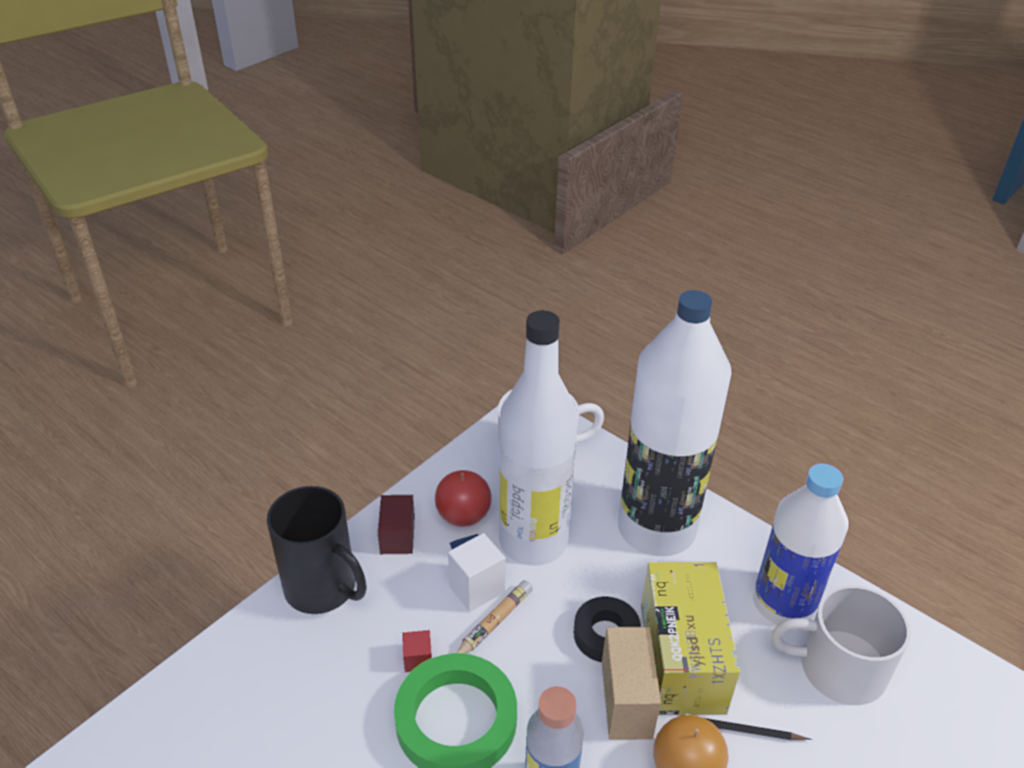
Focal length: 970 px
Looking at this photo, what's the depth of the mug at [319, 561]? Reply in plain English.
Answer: Close to 93.8 cm.
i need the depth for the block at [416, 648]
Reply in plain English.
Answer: Estimated at 93.0 cm.
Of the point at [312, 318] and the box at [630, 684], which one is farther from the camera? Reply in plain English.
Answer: Farther: the point at [312, 318]
